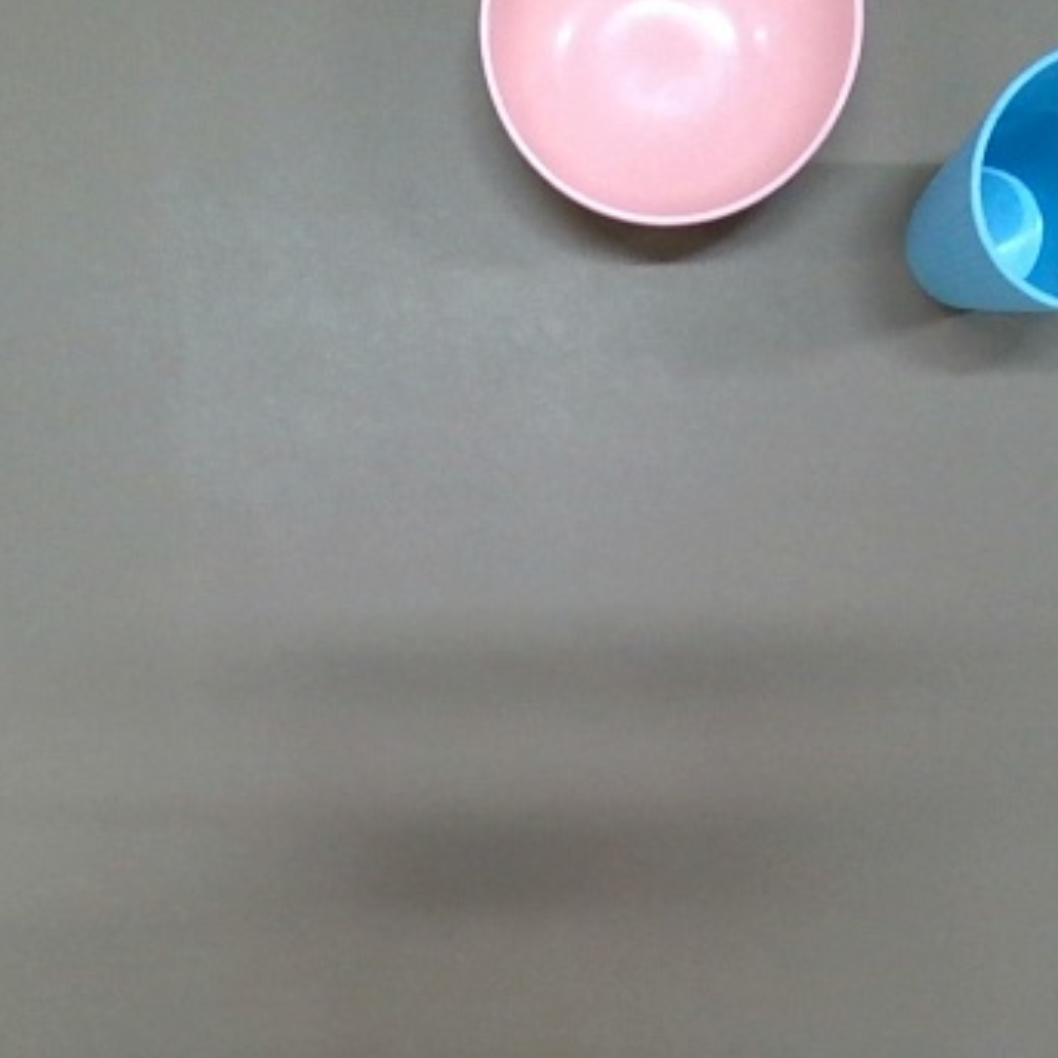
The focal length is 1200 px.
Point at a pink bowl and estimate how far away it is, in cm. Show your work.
Pixel: (673, 63)
Edges: (485, 80), (852, 80)
Size in pixels = 852 - 485 = 367 px
True size: about 13.2 cm
Distance from the camera = focal length * true size / size in pixels = 1200 * 13.2 / 367 = 43.2 cm
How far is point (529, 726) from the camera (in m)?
0.521
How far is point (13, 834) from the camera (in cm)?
53.4
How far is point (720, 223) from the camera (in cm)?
48.4
